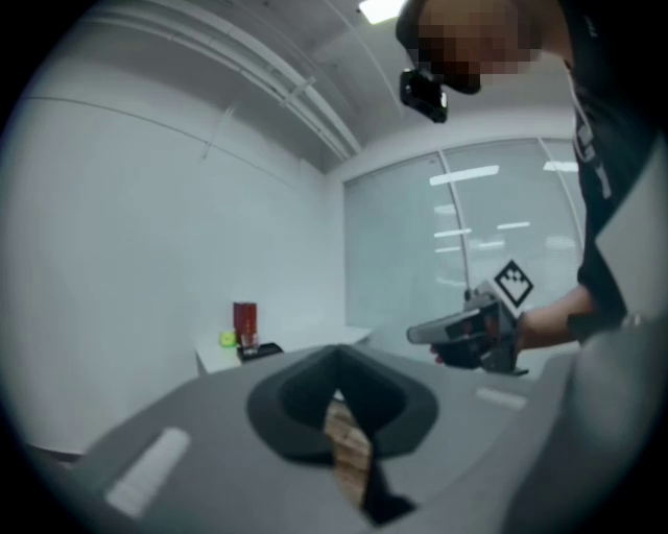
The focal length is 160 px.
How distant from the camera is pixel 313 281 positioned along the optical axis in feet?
5.24

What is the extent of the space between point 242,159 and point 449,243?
1803 mm

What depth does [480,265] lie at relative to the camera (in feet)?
3.03

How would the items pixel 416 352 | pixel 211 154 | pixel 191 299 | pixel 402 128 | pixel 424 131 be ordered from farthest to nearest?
pixel 402 128, pixel 424 131, pixel 416 352, pixel 211 154, pixel 191 299

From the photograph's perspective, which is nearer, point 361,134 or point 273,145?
point 273,145

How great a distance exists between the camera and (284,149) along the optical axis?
142.9cm

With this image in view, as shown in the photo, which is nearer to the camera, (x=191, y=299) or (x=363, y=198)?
(x=191, y=299)

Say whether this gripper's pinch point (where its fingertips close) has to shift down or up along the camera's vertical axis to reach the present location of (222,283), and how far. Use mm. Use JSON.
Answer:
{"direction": "down", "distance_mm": 53}

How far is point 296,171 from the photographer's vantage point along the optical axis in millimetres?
1562

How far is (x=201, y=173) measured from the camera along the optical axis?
785mm

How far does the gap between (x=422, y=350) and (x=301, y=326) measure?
1069 mm

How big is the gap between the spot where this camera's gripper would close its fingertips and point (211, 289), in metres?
1.07

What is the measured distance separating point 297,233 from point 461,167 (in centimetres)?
164.3

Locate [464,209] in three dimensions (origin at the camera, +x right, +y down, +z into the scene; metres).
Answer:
(1.049, -0.468, 1.012)

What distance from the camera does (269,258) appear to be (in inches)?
47.71

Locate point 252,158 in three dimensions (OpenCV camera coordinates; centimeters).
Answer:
(-71.1, -94.2, 110.5)

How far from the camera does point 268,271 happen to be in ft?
3.92

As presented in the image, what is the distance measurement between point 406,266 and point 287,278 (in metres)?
1.02

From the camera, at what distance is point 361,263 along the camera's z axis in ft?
4.90

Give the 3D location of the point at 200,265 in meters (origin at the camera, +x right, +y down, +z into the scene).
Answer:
(-0.821, -0.010, 0.797)

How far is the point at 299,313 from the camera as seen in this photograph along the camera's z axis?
1394mm

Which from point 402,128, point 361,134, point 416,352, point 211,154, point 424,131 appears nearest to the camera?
point 211,154

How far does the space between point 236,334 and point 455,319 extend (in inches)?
43.74

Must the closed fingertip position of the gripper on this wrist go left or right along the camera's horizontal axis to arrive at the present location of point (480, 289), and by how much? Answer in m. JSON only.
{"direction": "right", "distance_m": 0.219}

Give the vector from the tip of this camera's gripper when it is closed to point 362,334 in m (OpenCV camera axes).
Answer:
(0.218, 0.492, 1.094)

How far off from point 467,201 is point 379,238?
825mm
